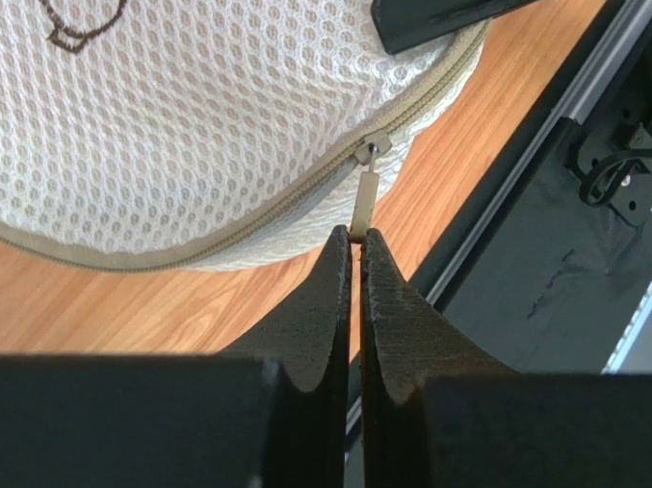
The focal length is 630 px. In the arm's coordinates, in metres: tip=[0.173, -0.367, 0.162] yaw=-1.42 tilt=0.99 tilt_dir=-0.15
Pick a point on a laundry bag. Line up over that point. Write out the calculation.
Laundry bag: pixel (127, 30)
Where the gripper would land: (222, 221)
Error right in the picture: about -0.051 m
Error up in the picture: about 0.054 m
Picture right, in the arm's axes = (cos(yaw), sin(yaw)) = (cos(-1.42), sin(-1.42)) = (0.150, -0.989)
Picture up, in the arm's axes = (-sin(yaw), cos(yaw)) = (0.989, 0.150)
Move = error right * picture right + error up * picture up = -0.051 * (0.150, -0.989) + 0.054 * (0.989, 0.150) = (0.046, 0.059) m
Target = tip + move = (0.173, -0.367) + (0.046, 0.059) = (0.219, -0.308) m
Length of the move = sqrt(0.046^2 + 0.059^2) = 0.075 m
Lined up to begin with (within 0.02 m)? 0.075 >= 0.02, so no
